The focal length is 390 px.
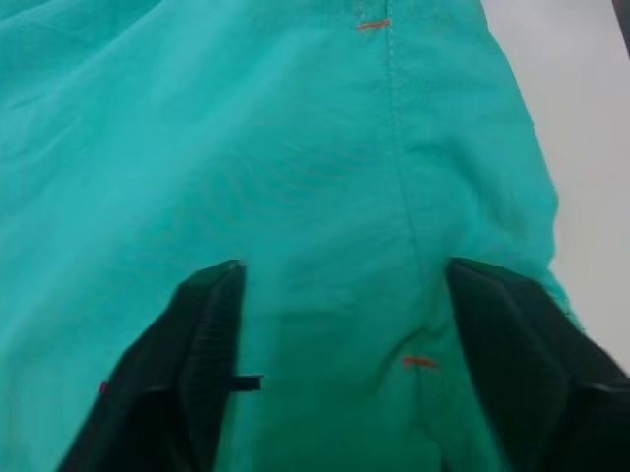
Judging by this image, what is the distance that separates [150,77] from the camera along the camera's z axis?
13.4 centimetres

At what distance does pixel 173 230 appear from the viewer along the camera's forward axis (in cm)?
11.0

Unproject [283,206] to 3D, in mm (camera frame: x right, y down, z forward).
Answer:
(-9, -9, 108)

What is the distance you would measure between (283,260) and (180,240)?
0.099 feet

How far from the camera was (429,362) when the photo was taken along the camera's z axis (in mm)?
94

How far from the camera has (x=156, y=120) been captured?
128 mm

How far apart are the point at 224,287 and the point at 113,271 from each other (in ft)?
0.156

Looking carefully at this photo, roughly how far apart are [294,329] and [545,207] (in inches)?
2.90

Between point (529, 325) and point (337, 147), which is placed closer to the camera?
point (529, 325)

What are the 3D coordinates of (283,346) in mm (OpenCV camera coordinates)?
(-8, 27, 99)

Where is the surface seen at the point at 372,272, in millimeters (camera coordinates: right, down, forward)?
(15, 9, 102)

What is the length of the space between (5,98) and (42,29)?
0.030 metres

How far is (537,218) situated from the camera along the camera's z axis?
0.333 ft

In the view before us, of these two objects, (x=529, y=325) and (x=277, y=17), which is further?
(x=277, y=17)

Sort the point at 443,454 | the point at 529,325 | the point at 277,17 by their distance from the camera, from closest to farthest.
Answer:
the point at 529,325
the point at 443,454
the point at 277,17

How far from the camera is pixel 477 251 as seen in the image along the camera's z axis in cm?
9.9

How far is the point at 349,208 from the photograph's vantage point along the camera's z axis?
105 mm

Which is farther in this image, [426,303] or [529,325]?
[426,303]

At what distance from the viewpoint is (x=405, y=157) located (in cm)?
10.5

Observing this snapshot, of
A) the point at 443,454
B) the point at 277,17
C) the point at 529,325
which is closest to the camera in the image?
the point at 529,325

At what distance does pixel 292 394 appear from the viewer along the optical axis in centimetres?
9.7

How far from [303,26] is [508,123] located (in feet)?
0.221

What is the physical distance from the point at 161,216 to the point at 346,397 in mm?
70
